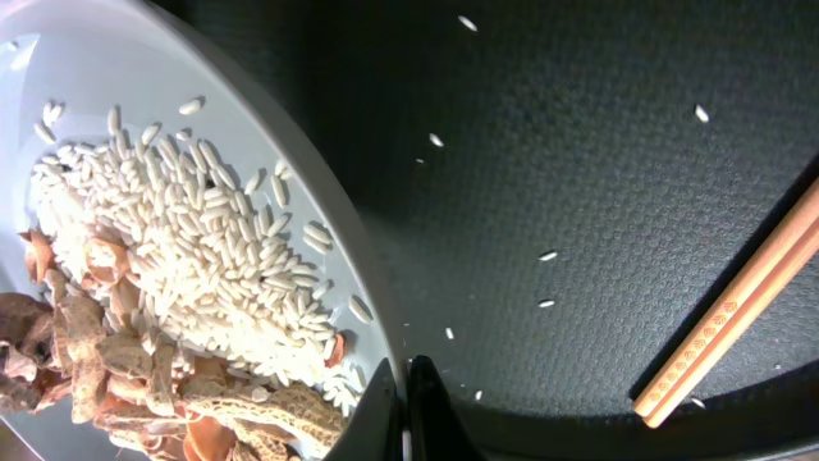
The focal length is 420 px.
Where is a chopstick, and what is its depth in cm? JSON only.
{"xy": [783, 255], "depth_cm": 16.2}
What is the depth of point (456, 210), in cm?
19.3
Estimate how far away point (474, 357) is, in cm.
22.5
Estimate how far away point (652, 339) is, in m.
0.193
